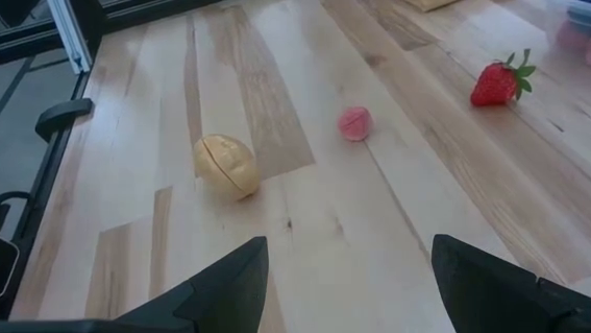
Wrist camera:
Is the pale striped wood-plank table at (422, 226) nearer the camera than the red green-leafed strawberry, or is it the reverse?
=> pale striped wood-plank table
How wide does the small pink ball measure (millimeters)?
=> 28
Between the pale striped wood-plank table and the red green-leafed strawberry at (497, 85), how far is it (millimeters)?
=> 137
